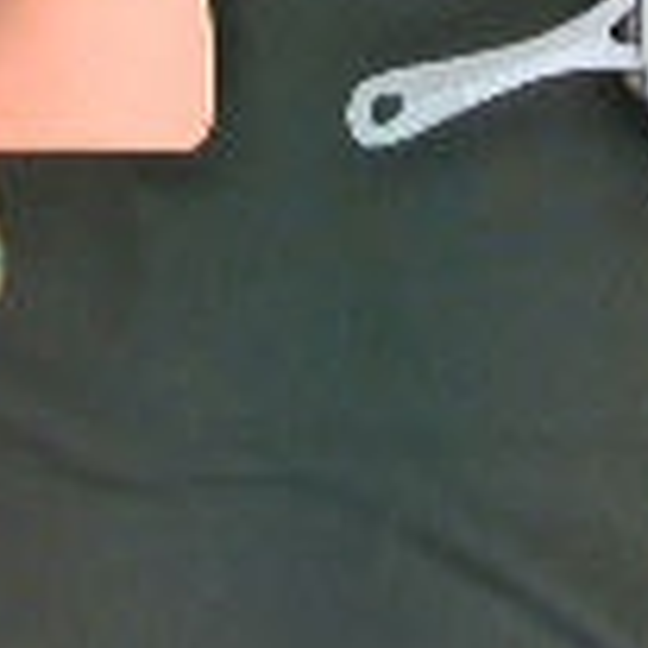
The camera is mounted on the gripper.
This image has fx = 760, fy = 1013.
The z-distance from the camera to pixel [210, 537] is 32 cm.
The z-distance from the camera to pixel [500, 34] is 28 cm.
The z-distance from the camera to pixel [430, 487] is 32 cm.
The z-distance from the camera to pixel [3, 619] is 33 cm.
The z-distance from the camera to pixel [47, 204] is 29 cm.
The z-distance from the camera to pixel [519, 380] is 32 cm.
